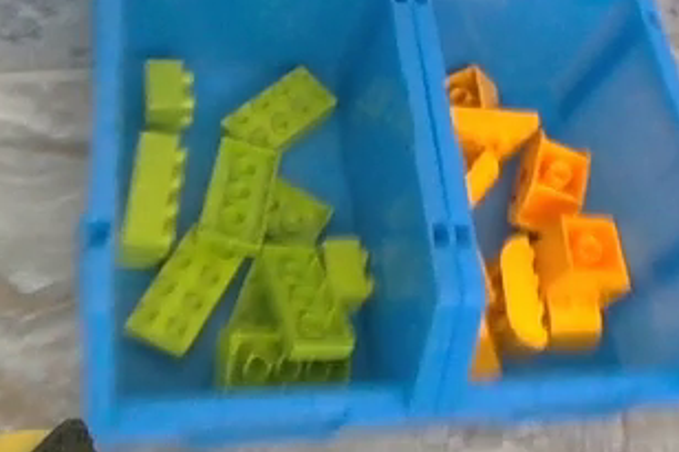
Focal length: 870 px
Q: Can you tell whether the lime brick seen at (x=236, y=195) is broader than 1.7cm? Yes or no?
A: Yes
Q: How far should the jaws open to grab the green brick seen at (x=276, y=117) in centimetres? A rough figure will do. Number only.
A: 4
